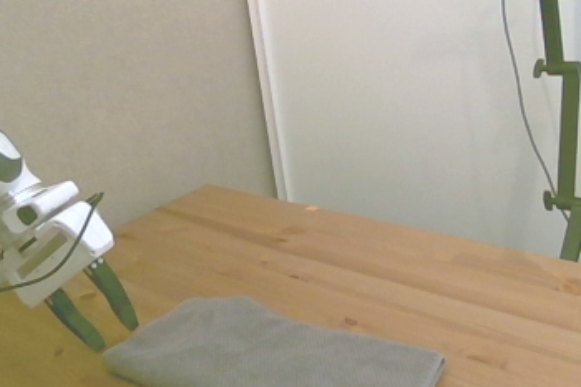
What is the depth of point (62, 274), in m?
0.84
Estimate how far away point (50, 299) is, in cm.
88.3
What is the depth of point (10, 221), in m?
0.81
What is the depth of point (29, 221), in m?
0.81
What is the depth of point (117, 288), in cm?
83.9
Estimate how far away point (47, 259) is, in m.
0.84
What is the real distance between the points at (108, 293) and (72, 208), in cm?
11.7
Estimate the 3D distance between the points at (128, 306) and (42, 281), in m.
0.12
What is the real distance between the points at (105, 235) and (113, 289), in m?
0.08
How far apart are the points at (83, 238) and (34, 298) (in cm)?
16.7
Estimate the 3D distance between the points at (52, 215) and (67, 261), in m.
0.07
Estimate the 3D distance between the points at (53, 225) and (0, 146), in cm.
11.3
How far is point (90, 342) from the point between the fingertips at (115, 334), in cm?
4.3
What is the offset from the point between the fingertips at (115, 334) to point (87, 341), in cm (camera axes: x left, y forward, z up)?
4.2, 1.4, -1.4
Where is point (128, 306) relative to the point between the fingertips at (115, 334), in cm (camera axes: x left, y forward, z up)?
-2.4, -2.3, 4.4
